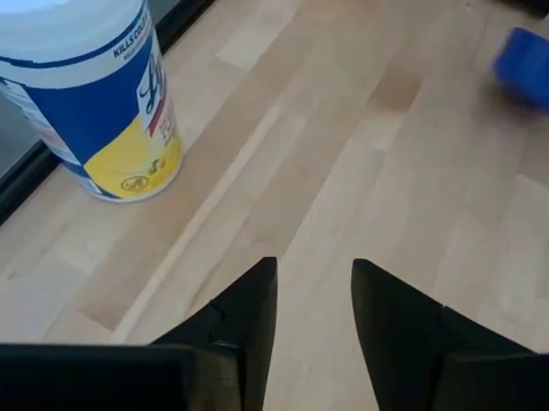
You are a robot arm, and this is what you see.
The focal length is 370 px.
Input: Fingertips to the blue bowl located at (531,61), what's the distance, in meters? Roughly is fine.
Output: Roughly 0.42 m.
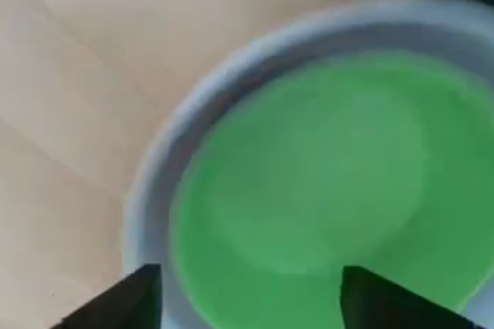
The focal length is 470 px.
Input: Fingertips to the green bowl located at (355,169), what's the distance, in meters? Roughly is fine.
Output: Roughly 0.10 m.
